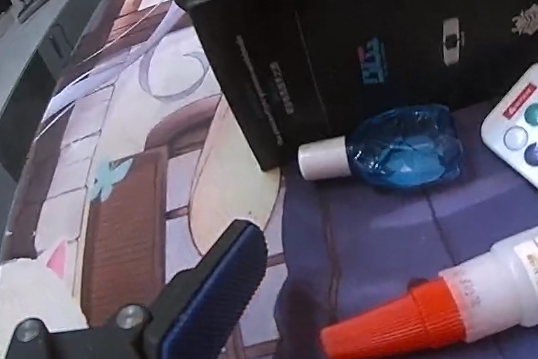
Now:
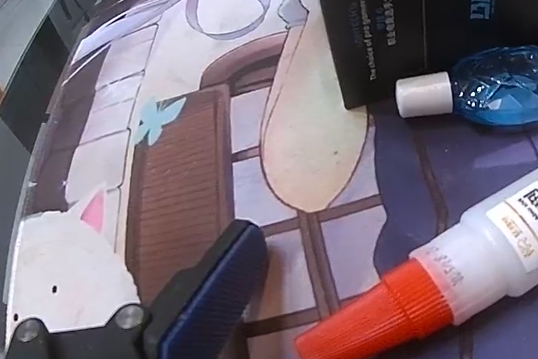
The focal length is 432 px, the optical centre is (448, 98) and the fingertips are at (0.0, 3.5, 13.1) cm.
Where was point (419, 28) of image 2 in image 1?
[315, 97]
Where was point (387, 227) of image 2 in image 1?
[287, 283]
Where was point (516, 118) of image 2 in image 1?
[414, 178]
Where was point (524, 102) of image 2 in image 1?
[416, 164]
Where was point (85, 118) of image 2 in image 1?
[52, 174]
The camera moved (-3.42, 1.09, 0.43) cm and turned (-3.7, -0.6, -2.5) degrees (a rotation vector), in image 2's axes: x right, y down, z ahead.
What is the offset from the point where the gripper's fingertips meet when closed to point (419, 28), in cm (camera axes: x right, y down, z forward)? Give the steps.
Match in image 1: (315, 97)
Lens distortion: small
Without the rotation = (315, 97) rotated by (3.7, 0.6, 2.5) degrees = (320, 63)
Parallax in x = 320 - 419 = -99 px
Pixels from centre = 320 - 448 = -128 px
Depth = (focal length * move right - pixels from centre * move ahead) / parallax = (432 * (-3.42) - (-128) * 0.43) / (-99) = (-1477.44 - (-55.04)) / (-99) = -1422.4 / (-99) = 14.4 cm
Right of the camera = (x - centre x) * depth / focal length = (419 - 448) * 14.4 / 432 = -1.0 cm
Down from the camera = (y - centre y) * depth / focal length = (28 - 98) * 14.4 / 432 = -2.3 cm
From the fingertips = (right, down, depth) - fingertips = (-1.0, -2.3, 14.4) - (0.0, 3.5, 13.1) = (-1.0, -5.8, 1.3) cm
If I closed now, would that point be between the fingertips? no
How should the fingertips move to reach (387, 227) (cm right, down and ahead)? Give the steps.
Match in image 1: (287, 283)
Lens distortion: too large to triangulate
Estimated depth ~ 12.2 cm
Right of the camera ~ -1.8 cm
Down from the camera ~ 3.8 cm
From the fingertips = (right, down, depth) - fingertips = (-1.8, 3.8, 12.2) - (0.0, 3.5, 13.1) = (-1.8, 0.3, -0.9) cm
If I closed now, would that point be between the fingertips? yes
